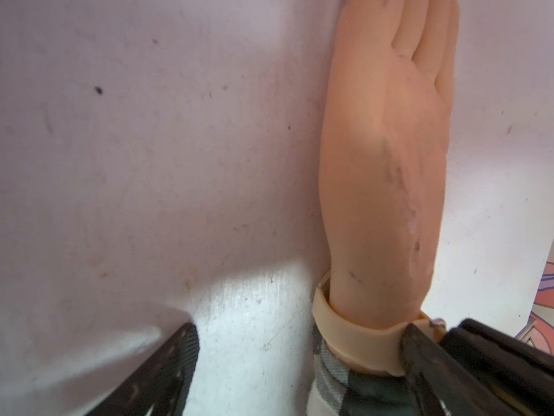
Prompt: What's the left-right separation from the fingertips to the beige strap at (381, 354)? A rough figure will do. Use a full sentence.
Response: Measured sideways from the fingers, the position of the beige strap at (381, 354) is 4 centimeters to the right.

